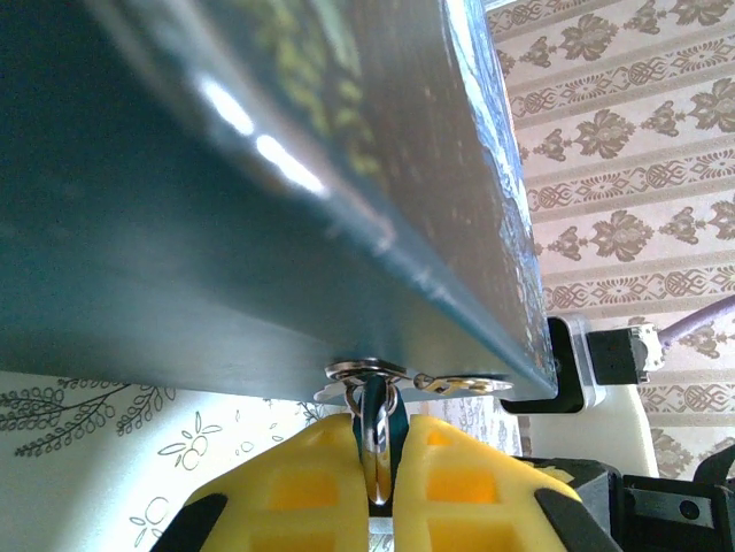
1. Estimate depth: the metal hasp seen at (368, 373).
Somewhere near 83 mm.
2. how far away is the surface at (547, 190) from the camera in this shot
Roughly 627 mm.
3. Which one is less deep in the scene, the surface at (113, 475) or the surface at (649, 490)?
Looks like the surface at (113, 475).
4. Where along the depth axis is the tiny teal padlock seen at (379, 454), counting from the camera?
73 mm.
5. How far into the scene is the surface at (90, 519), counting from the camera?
The camera is 85 mm from the surface at (90, 519).
